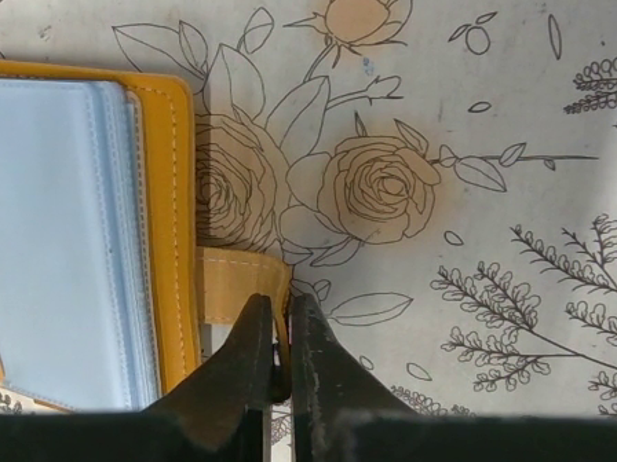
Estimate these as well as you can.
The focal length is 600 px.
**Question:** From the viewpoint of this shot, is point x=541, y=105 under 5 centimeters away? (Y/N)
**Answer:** N.

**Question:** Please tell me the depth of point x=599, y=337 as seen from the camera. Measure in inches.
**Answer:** Estimated at 5.4 inches.

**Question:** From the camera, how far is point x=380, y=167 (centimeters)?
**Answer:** I'd say 13.5 centimeters.

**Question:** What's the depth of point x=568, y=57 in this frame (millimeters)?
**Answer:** I'd say 119 millimeters.

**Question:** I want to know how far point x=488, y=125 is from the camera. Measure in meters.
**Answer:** Depth: 0.127 meters.

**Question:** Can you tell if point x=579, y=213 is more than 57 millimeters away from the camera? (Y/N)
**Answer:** Y.

